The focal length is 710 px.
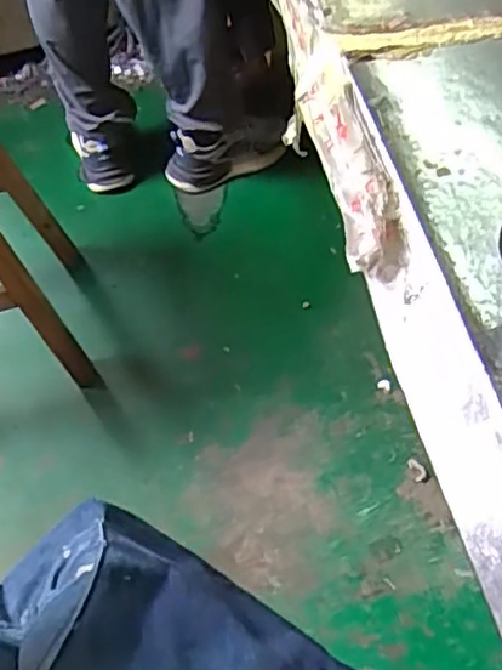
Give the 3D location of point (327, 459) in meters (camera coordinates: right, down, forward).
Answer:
(0.116, 0.186, 1.101)

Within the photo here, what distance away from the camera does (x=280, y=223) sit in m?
1.395

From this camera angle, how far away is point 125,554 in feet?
1.571

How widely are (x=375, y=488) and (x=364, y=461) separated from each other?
4.4 cm

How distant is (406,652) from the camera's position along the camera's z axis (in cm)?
93.0

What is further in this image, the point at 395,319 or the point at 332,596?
the point at 332,596

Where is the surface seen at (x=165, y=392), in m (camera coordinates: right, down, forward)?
(-0.143, 0.094, 1.192)

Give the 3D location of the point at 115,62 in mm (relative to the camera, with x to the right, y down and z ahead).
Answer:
(-332, -668, 1706)

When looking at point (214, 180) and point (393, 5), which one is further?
point (214, 180)

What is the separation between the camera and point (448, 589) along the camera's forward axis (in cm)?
99.6

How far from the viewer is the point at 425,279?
1.346 feet

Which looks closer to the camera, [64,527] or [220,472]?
[64,527]

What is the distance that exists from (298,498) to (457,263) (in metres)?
0.703

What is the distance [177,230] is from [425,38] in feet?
2.905

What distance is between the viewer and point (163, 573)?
19.24 inches

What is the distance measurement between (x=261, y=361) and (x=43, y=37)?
74.8cm

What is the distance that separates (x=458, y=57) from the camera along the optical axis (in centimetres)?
54.4

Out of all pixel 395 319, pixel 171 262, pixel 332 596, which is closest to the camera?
pixel 395 319

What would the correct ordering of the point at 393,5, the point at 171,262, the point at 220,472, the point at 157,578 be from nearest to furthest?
the point at 157,578
the point at 393,5
the point at 220,472
the point at 171,262

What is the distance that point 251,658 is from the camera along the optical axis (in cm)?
45.4

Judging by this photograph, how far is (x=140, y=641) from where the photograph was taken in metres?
0.436

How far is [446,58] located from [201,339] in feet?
2.578

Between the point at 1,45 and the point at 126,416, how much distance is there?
1053 millimetres
